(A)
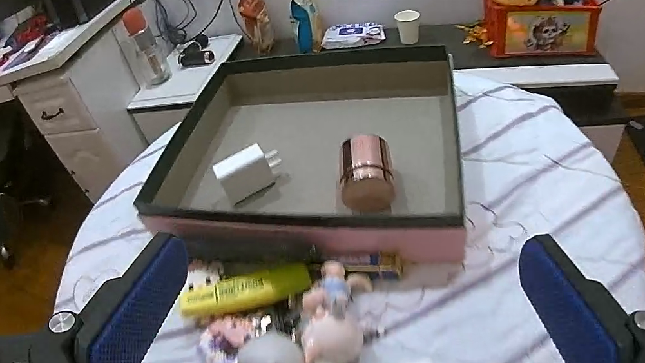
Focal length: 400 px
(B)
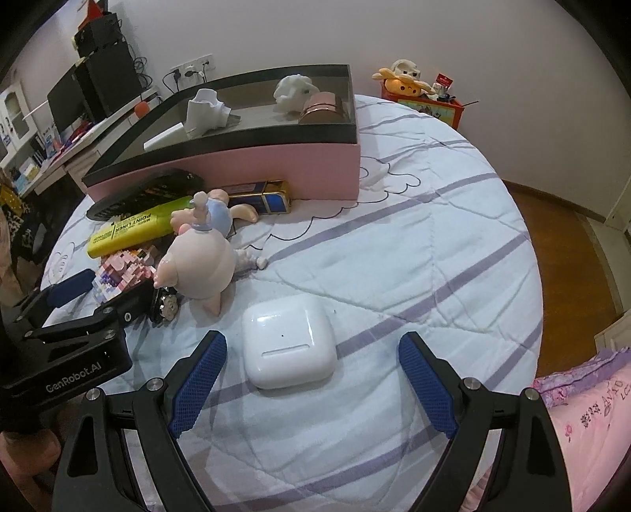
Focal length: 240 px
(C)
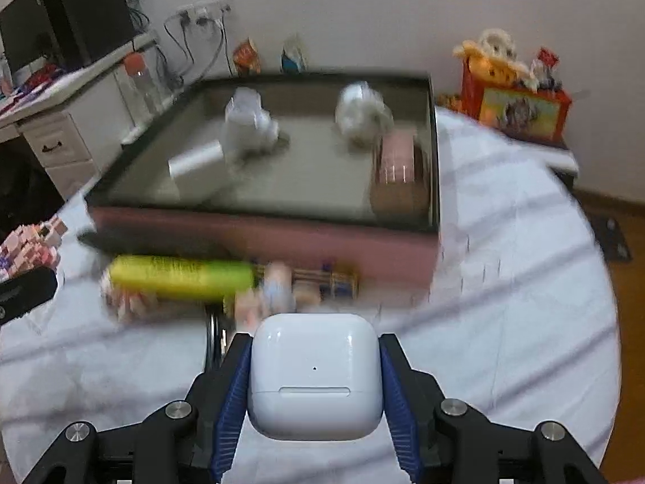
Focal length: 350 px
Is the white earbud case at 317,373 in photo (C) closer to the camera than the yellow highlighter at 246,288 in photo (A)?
yes
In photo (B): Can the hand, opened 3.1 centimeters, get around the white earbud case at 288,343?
no
